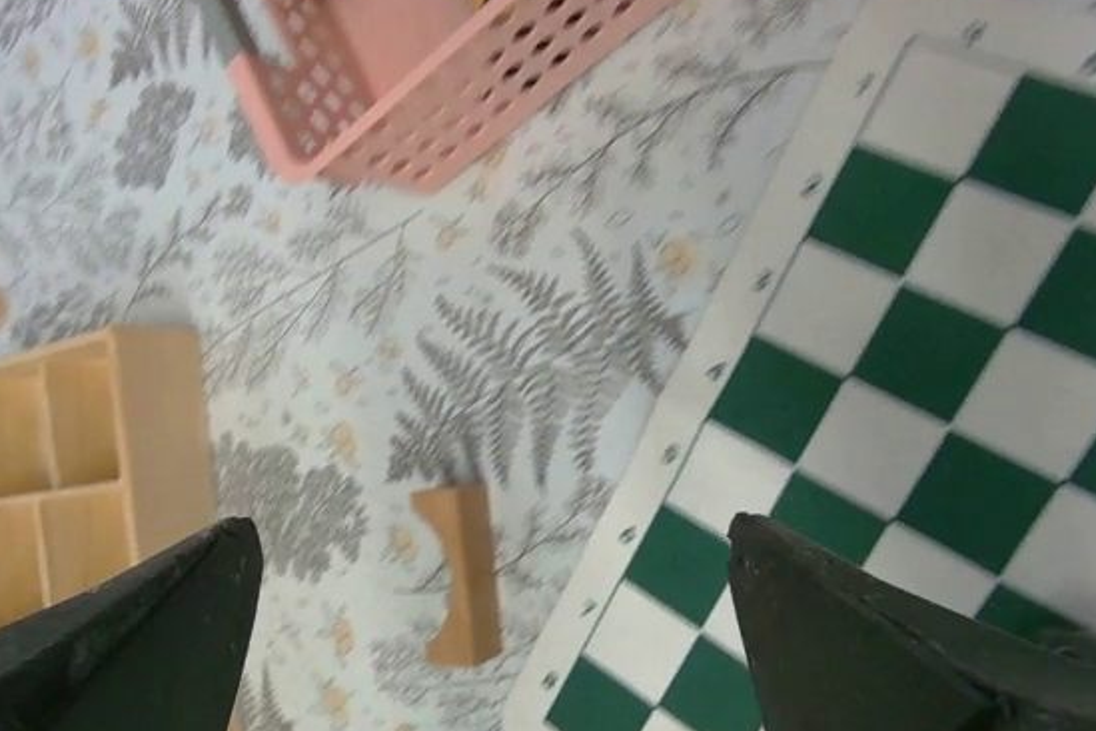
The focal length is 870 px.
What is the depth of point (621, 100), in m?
0.35
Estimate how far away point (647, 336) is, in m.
0.34
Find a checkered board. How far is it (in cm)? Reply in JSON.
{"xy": [945, 396], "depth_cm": 29.0}
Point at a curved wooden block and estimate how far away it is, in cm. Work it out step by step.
Location: (450, 508)
Edge pixels: (449, 488), (467, 665)
Span in the image = √((467 − 449)² + (665 − 488)²) = 178 px
True span ≈ 7.5 cm
Distance = focal length × true span ÷ span in the image = 870 × 7.5 ÷ 178 = 36.7 cm
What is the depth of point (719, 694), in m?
0.33
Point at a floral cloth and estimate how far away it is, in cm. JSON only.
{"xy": [444, 332], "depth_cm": 39.2}
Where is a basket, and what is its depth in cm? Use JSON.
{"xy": [422, 72], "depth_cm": 29.3}
